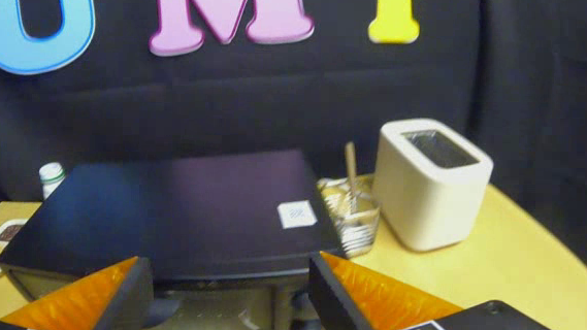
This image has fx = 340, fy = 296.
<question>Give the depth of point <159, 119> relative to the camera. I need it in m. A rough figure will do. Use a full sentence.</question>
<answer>Relative to the camera, point <159, 119> sits at a depth of 0.76 m.</answer>
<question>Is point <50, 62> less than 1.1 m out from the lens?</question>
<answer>Yes.</answer>
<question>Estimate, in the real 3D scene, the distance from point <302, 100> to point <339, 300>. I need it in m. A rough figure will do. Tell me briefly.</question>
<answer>Point <302, 100> and point <339, 300> sit about 0.77 m from each other.</answer>
